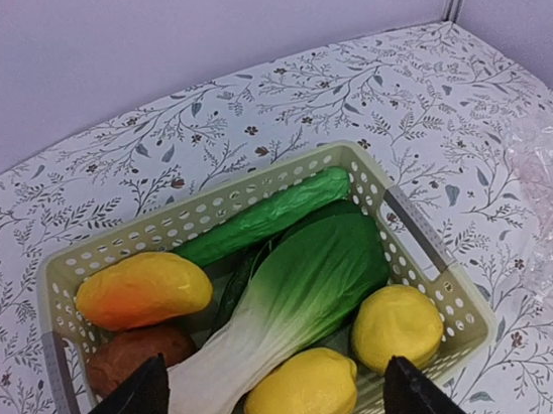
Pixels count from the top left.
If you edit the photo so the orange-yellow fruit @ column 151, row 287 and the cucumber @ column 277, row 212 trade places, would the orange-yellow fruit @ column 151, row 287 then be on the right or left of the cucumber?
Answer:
right
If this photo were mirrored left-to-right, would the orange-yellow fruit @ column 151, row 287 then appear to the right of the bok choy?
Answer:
yes
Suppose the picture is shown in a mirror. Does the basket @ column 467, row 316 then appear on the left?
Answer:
yes
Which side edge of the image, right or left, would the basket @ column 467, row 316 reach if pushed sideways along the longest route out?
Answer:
left
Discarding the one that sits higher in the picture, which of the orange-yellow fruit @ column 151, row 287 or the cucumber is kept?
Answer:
the orange-yellow fruit
